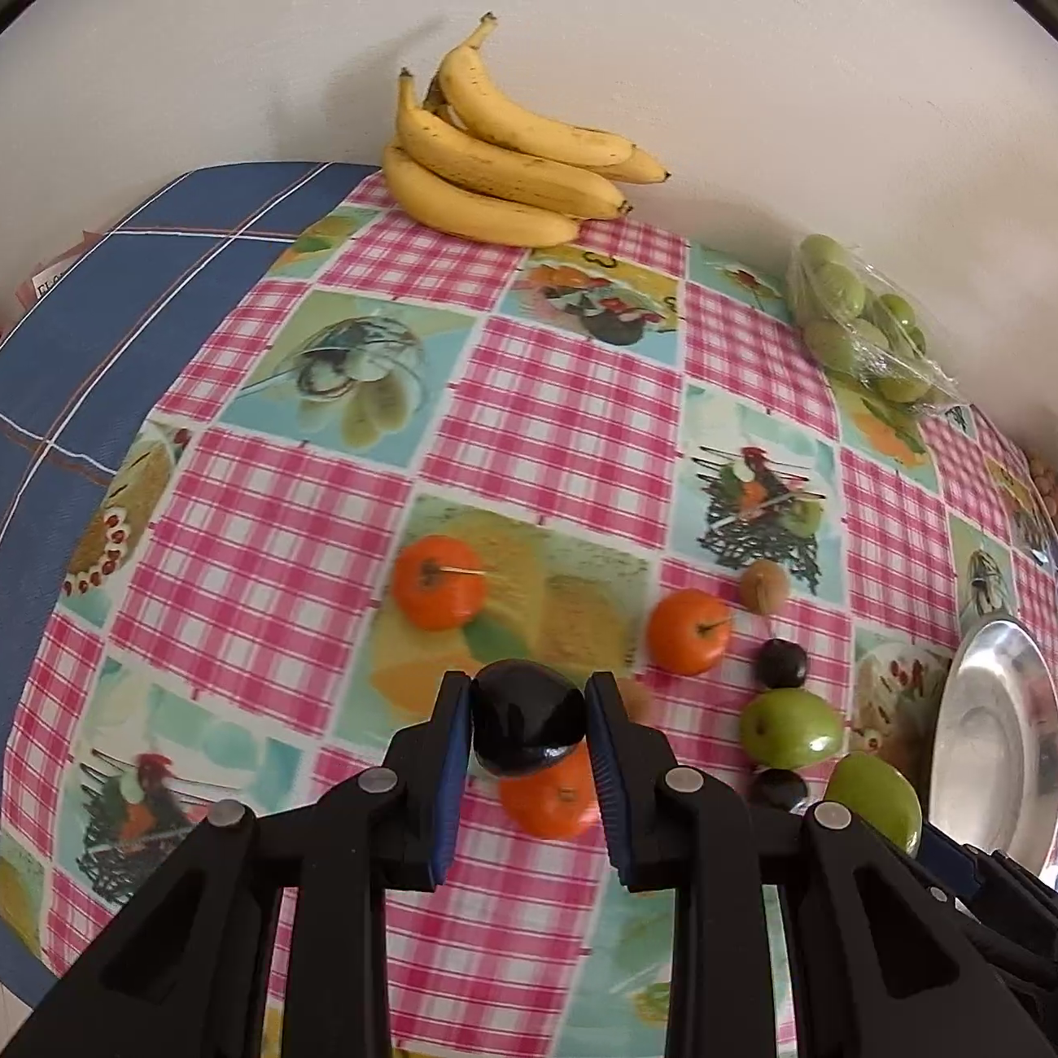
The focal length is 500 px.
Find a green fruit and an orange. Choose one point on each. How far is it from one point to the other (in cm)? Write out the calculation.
Green fruit: pixel (790, 729), depth ≈ 17.7 cm
Orange: pixel (437, 585), depth ≈ 18.2 cm
Offset across the image ≈ 15.4 cm
Depth offset = 18.2 - 17.7 = 0.5 cm
Distance = √(offset across the image² + depth offset²) = √(15.4² + 0.5²) = 15.4 cm
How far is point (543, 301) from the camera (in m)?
0.294
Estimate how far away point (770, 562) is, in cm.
22.3
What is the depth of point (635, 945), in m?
0.163
